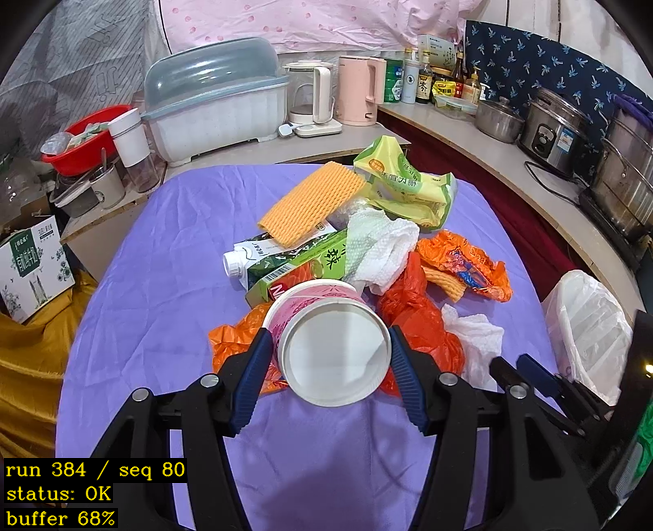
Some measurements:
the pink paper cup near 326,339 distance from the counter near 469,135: 79.9 cm
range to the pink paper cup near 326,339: 10.9 cm
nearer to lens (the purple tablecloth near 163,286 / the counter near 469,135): the purple tablecloth
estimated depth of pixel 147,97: 39.7 cm
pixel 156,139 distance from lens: 46.7 cm
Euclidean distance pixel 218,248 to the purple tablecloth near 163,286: 9.3 cm
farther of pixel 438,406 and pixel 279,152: pixel 279,152
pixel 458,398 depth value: 6.1 cm
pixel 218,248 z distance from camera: 31.9 cm
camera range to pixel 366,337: 11.1 cm
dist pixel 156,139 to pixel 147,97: 12.6 cm
